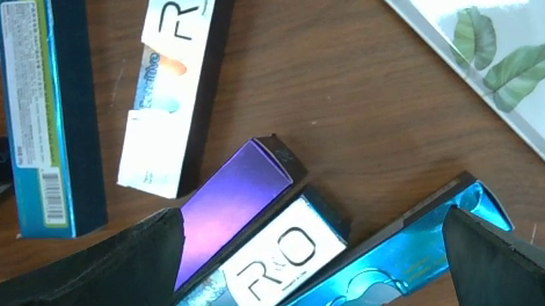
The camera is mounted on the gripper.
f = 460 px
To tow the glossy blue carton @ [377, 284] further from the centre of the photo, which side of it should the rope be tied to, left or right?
right
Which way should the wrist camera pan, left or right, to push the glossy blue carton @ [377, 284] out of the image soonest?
left
